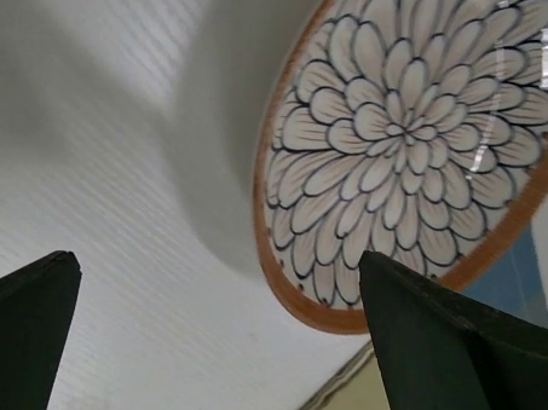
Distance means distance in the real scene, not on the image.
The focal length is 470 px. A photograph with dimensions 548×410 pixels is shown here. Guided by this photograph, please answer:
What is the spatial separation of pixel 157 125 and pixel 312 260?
103 mm

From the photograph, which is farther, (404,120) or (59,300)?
(404,120)

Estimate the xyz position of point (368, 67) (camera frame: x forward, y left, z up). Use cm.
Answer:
(20.8, -4.0, 5.9)

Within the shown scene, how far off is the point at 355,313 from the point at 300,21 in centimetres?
14.7

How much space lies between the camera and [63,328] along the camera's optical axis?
133 millimetres

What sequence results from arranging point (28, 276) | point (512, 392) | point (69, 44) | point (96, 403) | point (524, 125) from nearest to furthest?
point (512, 392) → point (28, 276) → point (69, 44) → point (96, 403) → point (524, 125)

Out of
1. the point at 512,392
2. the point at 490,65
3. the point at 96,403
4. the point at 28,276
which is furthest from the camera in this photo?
the point at 490,65

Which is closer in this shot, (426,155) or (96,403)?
(96,403)

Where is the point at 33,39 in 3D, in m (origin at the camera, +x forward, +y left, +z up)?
(0.142, 0.075, 0.052)

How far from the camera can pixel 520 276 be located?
0.397m

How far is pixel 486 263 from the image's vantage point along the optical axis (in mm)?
284

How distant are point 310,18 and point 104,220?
0.374ft

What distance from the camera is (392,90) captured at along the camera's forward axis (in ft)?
0.724

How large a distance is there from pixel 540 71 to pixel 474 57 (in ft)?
0.131

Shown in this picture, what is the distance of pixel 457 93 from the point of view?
0.245 metres

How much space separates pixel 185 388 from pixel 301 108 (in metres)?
0.163

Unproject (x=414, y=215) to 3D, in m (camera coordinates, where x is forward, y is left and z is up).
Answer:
(0.272, -0.078, -0.006)

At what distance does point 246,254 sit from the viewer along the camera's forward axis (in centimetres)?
23.0

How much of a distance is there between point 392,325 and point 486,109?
180 mm

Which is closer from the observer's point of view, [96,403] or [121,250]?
[121,250]

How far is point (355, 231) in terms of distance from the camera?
253 mm

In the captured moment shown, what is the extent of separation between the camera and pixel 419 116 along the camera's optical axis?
23.8 centimetres

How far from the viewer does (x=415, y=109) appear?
23.5 centimetres
